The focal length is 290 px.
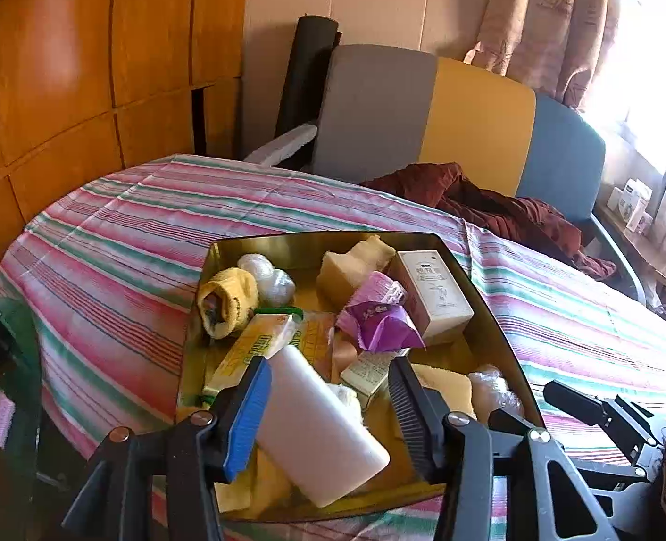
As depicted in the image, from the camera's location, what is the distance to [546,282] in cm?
40.5

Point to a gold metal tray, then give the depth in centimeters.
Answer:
[496,328], 24.6 centimeters

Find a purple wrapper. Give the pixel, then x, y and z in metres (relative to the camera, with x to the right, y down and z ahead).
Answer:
(377,324), at (0.034, 0.041, 0.219)

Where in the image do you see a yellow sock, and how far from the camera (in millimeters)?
(226, 299), 238 millimeters

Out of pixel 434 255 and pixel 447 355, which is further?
pixel 434 255

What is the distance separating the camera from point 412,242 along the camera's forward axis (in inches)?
13.77

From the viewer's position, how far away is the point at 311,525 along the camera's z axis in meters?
0.149

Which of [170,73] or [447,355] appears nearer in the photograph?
[447,355]

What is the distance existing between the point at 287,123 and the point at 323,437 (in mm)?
1156

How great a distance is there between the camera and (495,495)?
0.538 feet

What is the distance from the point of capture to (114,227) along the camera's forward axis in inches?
15.90

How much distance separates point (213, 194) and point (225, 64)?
96.0 cm

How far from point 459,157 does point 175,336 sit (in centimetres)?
97.8

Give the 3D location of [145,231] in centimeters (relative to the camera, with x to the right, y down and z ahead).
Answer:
(-30.5, -6.8, 40.0)

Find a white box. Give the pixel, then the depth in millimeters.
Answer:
(435, 290), 274 millimeters

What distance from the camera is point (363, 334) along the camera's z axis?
22.0cm

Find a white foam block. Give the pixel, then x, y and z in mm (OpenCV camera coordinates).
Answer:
(321, 432), at (-6, 93, 148)

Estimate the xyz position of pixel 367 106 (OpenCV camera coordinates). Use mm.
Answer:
(121, -580, 903)

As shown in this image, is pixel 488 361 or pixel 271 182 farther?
pixel 271 182

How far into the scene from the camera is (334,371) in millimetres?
229

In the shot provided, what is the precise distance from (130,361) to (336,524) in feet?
0.799

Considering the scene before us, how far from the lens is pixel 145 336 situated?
0.844 feet
